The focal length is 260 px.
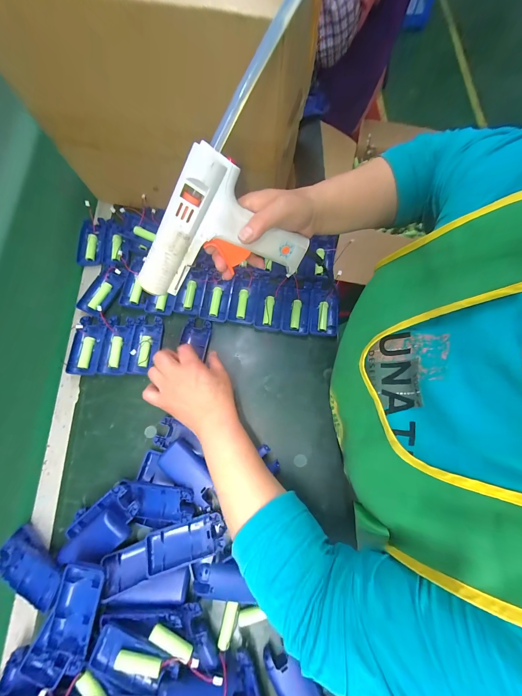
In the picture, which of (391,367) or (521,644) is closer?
(521,644)

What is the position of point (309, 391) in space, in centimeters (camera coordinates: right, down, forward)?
(7.6, 6.8, 40.7)

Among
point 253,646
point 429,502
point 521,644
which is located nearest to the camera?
point 521,644

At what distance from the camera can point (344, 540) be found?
34.0 cm

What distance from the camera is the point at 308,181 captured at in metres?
0.67

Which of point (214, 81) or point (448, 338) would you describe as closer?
point (448, 338)

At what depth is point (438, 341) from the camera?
238mm

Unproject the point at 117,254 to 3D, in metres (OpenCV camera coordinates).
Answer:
(-0.249, -0.161, 0.455)

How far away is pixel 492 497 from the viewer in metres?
0.17

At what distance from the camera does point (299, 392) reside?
40.9 cm

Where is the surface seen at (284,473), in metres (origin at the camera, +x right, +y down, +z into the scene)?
(0.035, 0.183, 0.383)

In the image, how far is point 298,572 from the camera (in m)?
0.24

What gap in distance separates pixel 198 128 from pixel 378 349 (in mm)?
359

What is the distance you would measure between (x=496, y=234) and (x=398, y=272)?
93 mm

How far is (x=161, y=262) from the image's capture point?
0.994 feet

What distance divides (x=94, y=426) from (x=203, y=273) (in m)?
0.30

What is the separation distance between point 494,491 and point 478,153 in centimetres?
31.1

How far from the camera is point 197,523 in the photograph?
34.9 centimetres

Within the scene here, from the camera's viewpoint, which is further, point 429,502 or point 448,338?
point 448,338

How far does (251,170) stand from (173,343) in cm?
28.0

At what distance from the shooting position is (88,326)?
16.84 inches

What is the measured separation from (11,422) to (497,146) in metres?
0.81

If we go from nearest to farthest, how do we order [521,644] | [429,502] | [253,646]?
[521,644], [429,502], [253,646]
